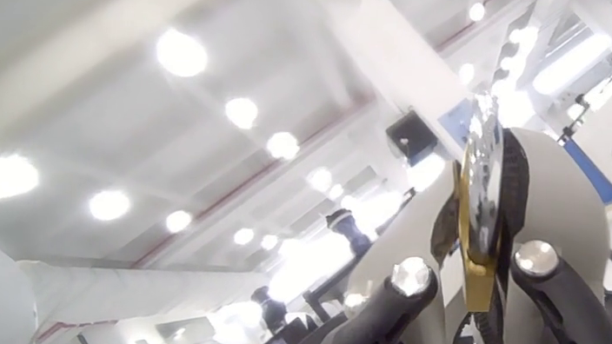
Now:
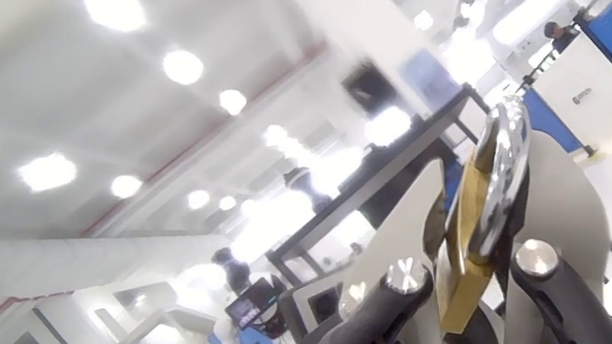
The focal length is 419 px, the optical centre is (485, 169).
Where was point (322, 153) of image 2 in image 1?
[363, 196]
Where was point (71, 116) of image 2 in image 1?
[135, 154]
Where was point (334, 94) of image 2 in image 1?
[378, 141]
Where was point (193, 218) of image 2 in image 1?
[236, 255]
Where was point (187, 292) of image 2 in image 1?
[224, 328]
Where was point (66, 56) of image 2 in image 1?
[137, 98]
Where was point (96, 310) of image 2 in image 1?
[136, 341]
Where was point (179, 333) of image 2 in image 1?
out of view
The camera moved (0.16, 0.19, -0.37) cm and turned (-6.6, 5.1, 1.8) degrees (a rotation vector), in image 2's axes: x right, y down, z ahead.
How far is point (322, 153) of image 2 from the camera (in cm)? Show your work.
Same point in image 1: (363, 196)
Lens distortion: small
Without the rotation = (363, 196) rotated by (6.6, -5.1, -1.8) degrees = (322, 152)
Disparity in y = 152 - 153 = -1 px, too small to triangulate
Depth by eye: about 573.3 cm
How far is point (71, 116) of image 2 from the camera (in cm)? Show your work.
Same point in image 1: (135, 154)
Lens distortion: too large to triangulate
Depth by eye: about 309.2 cm
